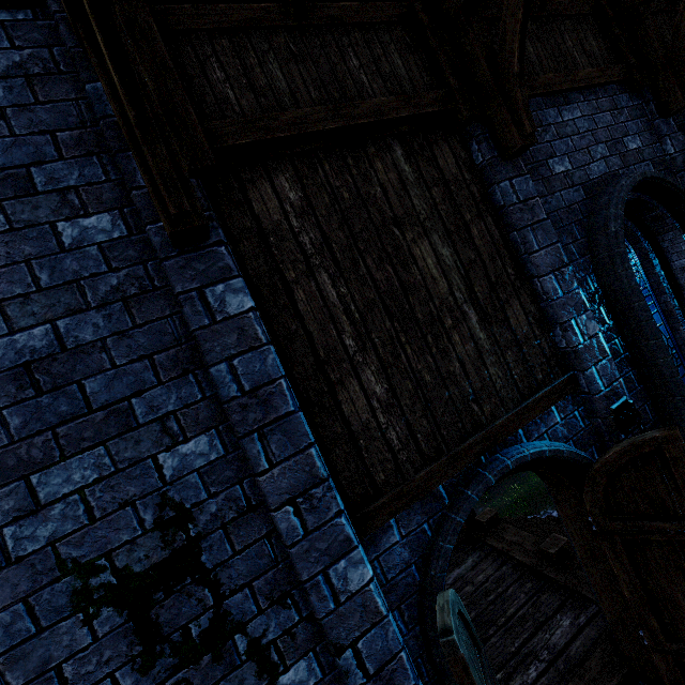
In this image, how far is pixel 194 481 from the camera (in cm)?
206

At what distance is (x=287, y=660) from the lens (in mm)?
2066

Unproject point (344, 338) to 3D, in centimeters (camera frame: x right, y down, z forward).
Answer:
(1, -3, 260)

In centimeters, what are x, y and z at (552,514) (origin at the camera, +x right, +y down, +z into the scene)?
(971, 793, 1582)

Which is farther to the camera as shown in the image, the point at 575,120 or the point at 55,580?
the point at 575,120

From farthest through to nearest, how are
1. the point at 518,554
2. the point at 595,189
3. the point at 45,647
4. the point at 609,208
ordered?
the point at 518,554, the point at 595,189, the point at 609,208, the point at 45,647

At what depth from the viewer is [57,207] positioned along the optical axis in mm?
2047

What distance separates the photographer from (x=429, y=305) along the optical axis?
290cm

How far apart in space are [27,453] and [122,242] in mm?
1288

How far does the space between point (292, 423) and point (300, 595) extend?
3.50 ft

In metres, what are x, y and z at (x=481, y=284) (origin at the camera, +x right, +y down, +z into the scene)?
(1.27, -0.53, 3.13)

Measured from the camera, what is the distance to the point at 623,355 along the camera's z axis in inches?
138

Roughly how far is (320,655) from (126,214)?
3020mm

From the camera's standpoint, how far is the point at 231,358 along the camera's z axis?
7.13 feet

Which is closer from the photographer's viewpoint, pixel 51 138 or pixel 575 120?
pixel 51 138

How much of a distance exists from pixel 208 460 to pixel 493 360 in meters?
2.43

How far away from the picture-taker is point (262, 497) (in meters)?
2.17

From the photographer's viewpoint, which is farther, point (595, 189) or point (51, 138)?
point (595, 189)

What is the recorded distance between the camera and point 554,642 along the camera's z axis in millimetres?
4125

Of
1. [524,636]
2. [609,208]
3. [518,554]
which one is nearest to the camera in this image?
[609,208]

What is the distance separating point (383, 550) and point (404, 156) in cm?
323

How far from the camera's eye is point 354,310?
2.66 meters

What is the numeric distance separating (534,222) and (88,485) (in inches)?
159
